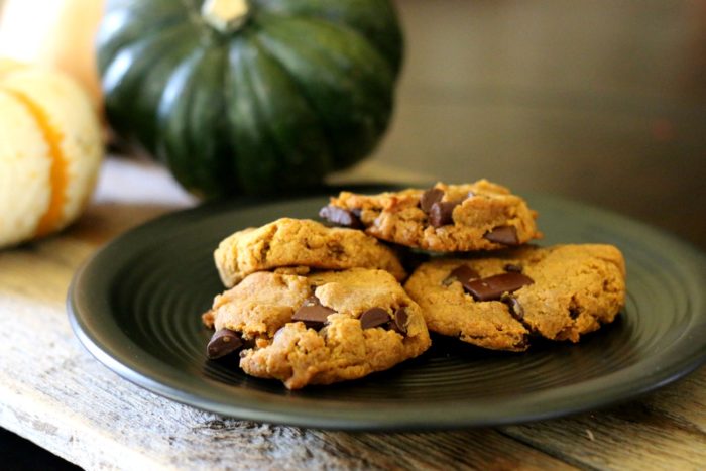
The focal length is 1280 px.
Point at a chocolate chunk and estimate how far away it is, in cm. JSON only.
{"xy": [496, 285], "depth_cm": 41.7}
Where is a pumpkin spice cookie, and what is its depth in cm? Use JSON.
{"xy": [317, 325], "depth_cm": 39.0}
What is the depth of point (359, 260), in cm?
42.1
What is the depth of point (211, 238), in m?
0.493
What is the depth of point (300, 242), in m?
0.416
